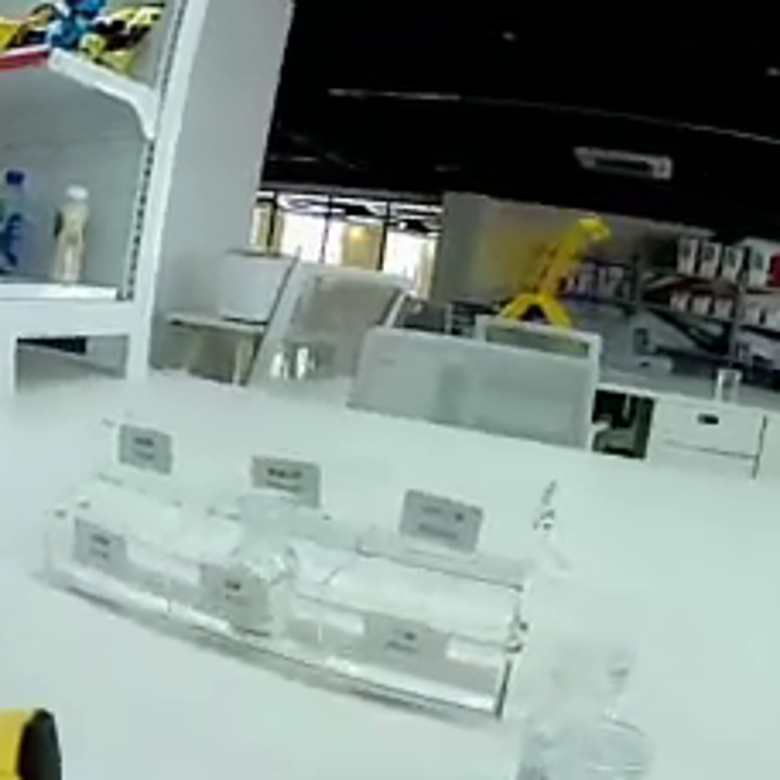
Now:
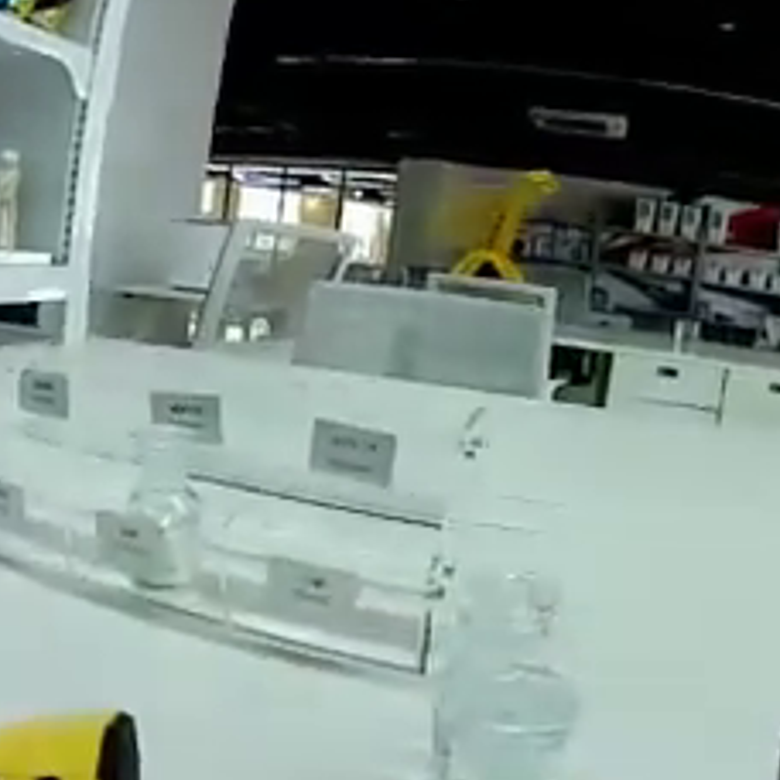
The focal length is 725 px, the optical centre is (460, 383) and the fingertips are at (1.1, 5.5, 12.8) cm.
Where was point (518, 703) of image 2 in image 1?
[602, 748]
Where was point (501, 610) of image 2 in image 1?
[586, 672]
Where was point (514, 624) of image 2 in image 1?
[598, 683]
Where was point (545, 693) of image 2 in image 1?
[627, 742]
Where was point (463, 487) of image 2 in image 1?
[541, 554]
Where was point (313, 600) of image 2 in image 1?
[403, 650]
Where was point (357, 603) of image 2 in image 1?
[445, 654]
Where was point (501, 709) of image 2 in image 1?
[591, 753]
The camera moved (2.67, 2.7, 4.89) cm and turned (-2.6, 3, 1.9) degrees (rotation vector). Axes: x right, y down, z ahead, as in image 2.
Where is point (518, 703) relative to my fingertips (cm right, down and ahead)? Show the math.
Same point in image 1: (602, 748)
Lens distortion: too large to triangulate
Depth by eye ~ 19.1 cm
Right of the camera ~ 1.6 cm
Down from the camera ~ 9.1 cm
Offset = (right, down, depth) - fingertips = (1.6, 9.1, 19.1) - (1.1, 5.5, 12.8) = (0.5, 3.6, 6.3) cm
Between the fingers? no
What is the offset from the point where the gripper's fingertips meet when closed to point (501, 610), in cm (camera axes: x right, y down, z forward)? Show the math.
Same point in image 1: (586, 672)
Lens distortion: too large to triangulate
Depth by eye ~ 25.0 cm
Right of the camera ~ 1.4 cm
Down from the camera ~ 8.1 cm
Offset = (right, down, depth) - fingertips = (1.4, 8.1, 25.0) - (1.1, 5.5, 12.8) = (0.3, 2.6, 12.2) cm
Between the fingers? no
